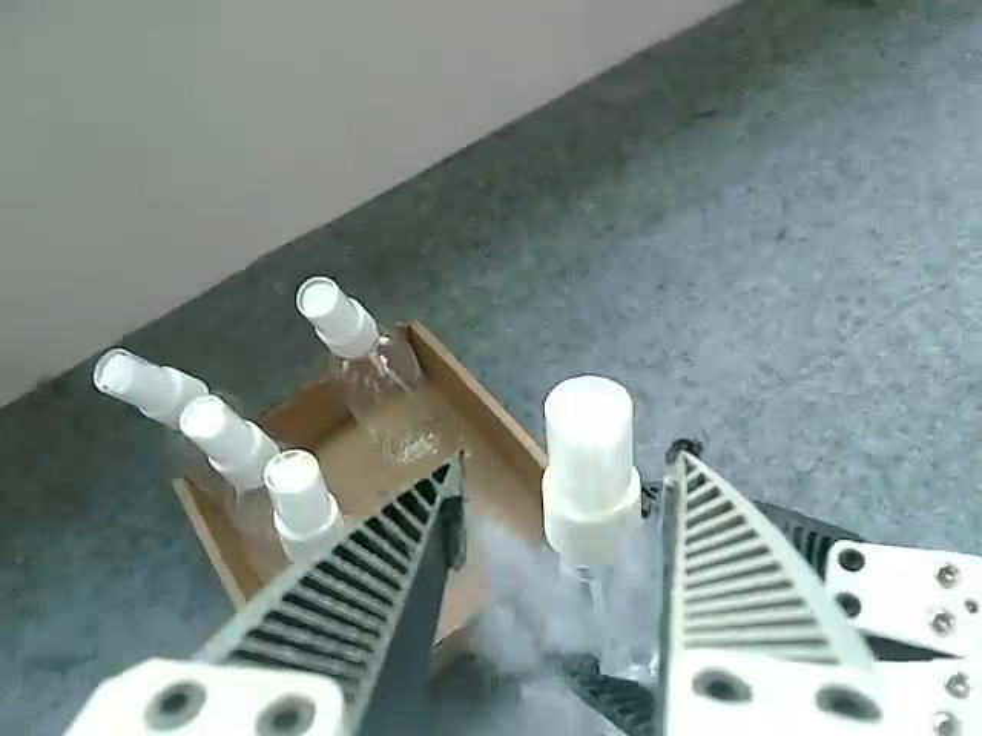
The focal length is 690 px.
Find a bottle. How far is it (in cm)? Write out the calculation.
Pixel: (376, 371)
Edge pixels: (337, 384), (410, 347)
Size in the image = √((410 - 337)² + (384 - 347)²) = 82 px
True size ≈ 3.8 cm
Depth = focal length · true size / size in the image = 690 · 3.8 / 82 = 32.0 cm
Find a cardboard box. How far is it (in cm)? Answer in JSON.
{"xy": [507, 460], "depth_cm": 37.5}
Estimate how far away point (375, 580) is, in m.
0.098
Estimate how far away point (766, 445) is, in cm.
36.6
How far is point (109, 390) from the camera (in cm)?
26.4
